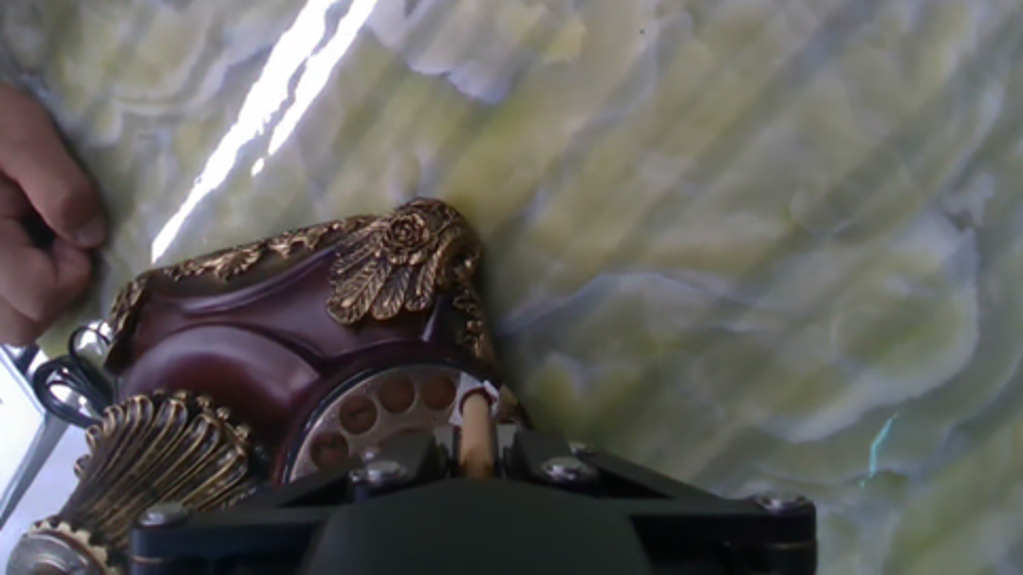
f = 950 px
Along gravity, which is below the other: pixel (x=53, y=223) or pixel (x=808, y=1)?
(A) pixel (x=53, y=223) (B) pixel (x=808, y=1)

(B)

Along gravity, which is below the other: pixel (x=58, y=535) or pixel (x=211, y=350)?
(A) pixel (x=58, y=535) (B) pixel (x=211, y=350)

(B)

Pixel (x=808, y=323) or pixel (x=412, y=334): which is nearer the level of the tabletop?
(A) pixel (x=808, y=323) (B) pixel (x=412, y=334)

(A)

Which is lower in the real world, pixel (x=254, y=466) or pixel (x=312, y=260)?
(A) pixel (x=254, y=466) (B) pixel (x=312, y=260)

(B)

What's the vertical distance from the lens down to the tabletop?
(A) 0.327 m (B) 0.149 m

(A)

